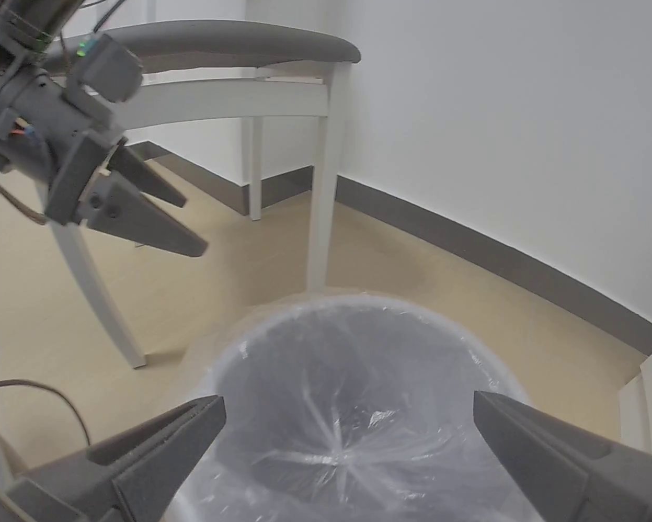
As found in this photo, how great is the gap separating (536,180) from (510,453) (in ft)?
2.190

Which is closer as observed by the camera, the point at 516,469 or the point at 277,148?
the point at 516,469

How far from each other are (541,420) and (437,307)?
0.538m

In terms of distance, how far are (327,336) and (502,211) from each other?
1.985 ft

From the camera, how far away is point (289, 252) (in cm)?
66.9

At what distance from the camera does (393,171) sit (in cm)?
74.0

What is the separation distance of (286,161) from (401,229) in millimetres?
416

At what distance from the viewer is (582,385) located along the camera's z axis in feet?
1.273

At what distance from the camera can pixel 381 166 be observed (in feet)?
2.483

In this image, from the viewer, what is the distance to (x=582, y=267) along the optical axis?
50.1 cm

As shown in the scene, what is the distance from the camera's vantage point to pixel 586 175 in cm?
42.4

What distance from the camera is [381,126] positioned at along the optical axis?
69.9cm

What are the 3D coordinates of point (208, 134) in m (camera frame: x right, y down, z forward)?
(-0.358, -0.379, 0.745)

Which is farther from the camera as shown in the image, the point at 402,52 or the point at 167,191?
the point at 402,52

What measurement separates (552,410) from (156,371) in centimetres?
69.4

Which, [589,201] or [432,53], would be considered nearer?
[589,201]

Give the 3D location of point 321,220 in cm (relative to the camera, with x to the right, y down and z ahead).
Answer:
(-0.7, -6.1, 41.2)

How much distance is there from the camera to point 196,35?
183 millimetres

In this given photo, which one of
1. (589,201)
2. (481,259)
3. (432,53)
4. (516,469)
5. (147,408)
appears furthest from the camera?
(481,259)

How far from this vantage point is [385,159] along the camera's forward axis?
2.428 feet

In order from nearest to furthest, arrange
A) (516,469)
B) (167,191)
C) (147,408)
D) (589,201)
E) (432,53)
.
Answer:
(516,469), (167,191), (147,408), (589,201), (432,53)

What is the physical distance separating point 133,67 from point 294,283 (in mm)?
493

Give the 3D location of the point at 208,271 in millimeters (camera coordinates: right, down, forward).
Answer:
(-264, 24, 587)
